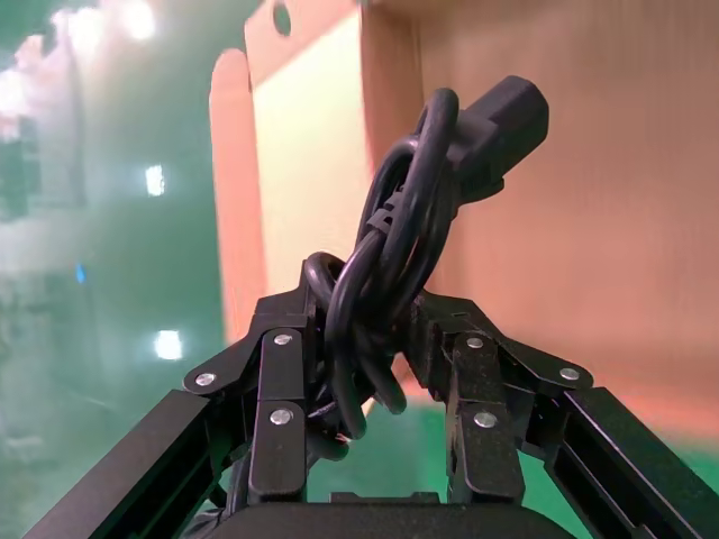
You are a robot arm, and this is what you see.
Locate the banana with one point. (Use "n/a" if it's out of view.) n/a
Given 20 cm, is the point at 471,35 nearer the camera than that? No.
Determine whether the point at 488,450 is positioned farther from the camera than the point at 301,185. No.
